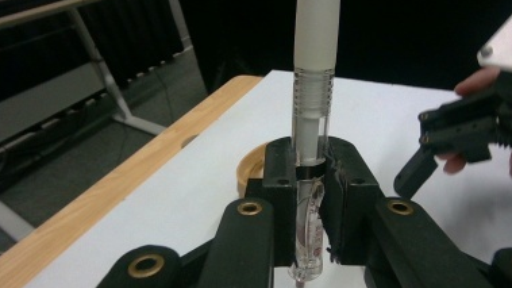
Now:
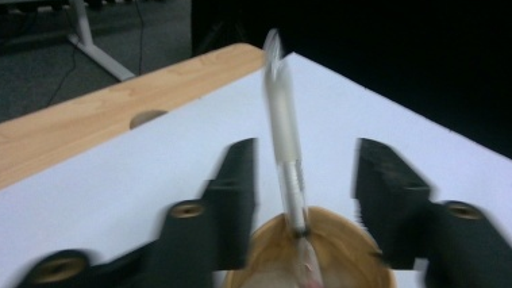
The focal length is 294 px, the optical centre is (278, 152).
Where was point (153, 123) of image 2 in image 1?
[194, 141]
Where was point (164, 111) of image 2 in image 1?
[197, 134]
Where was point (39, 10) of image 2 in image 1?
[87, 103]
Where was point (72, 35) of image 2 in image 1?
[115, 114]
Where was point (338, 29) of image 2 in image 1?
hidden
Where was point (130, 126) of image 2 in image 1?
[181, 147]
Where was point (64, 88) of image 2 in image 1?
[122, 156]
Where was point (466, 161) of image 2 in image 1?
[403, 100]
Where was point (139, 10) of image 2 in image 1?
[159, 75]
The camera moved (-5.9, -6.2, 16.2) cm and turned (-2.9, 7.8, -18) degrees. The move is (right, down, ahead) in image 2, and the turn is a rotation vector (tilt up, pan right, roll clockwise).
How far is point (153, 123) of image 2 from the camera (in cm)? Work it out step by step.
Same point in image 1: (194, 141)
Lens distortion: small
Corrected for the turn = (194, 141) rotated by (2.9, -7.8, 18) degrees = (159, 92)
Parallax in y = 92 - 123 = -31 px
Pixels from centre = 92 - 152 = -60 px
Depth = (focal length · move down - pixels from centre · move ahead) / parallax = (294 · (-6.2) - (-60) · 16.2) / (-31) = (-1822.8 - (-972)) / (-31) = -850.8 / (-31) = 27.4 cm
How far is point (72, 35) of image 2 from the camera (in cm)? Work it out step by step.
Same point in image 1: (115, 114)
Lens distortion: small
Corrected for the turn = (115, 114) rotated by (2.9, -7.8, 18) degrees = (81, 35)
Parallax in x = 81 - 72 = 9 px, too small to triangulate
Estimated depth ≈ 148.6 cm
